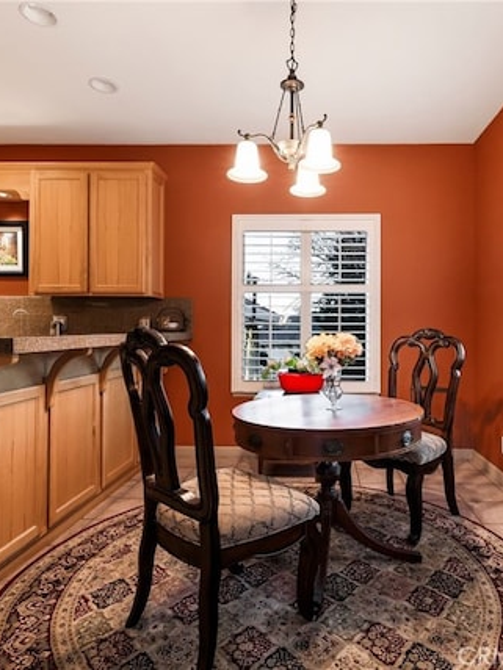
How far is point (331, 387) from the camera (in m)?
2.035
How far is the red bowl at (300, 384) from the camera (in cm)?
254.1
